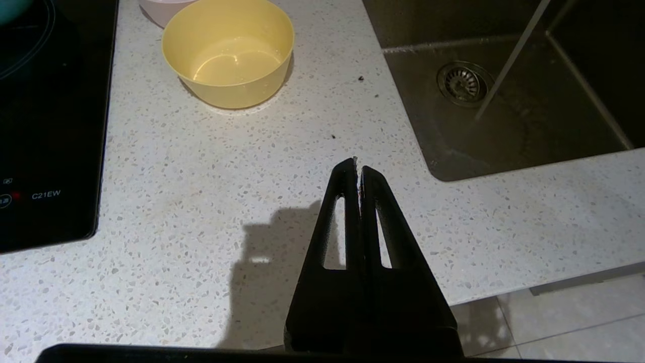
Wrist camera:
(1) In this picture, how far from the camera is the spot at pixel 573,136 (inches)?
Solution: 23.9 inches
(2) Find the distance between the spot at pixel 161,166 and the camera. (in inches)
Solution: 11.1 inches
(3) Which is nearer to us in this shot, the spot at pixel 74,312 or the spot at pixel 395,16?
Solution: the spot at pixel 74,312
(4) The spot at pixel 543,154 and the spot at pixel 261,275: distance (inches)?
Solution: 22.2 inches
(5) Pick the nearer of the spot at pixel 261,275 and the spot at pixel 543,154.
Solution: the spot at pixel 261,275
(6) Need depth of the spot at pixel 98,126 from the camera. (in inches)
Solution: 11.6 inches
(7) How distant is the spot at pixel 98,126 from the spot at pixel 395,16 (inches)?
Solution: 20.1 inches
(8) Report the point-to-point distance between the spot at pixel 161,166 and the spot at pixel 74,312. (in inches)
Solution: 4.9 inches
